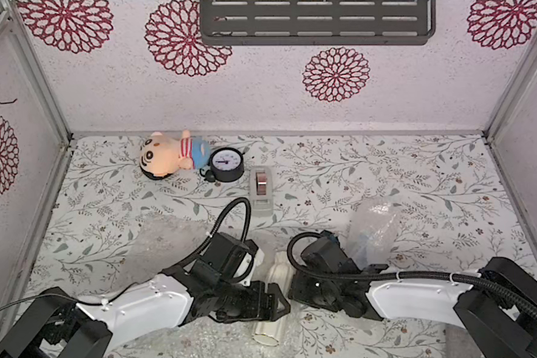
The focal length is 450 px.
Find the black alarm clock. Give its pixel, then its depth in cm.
(225, 164), 114.0 cm
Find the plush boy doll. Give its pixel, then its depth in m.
(160, 157), 1.083 m
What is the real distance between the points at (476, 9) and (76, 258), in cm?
104.7
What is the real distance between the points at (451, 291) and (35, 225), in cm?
96.4
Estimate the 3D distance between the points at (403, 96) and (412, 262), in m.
0.45
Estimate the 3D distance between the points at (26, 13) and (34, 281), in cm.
58.8
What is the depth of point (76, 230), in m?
1.05
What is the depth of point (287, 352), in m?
0.87
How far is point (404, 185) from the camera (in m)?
1.13
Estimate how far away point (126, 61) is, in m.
1.10
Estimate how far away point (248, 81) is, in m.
1.16
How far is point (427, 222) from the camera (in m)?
1.06
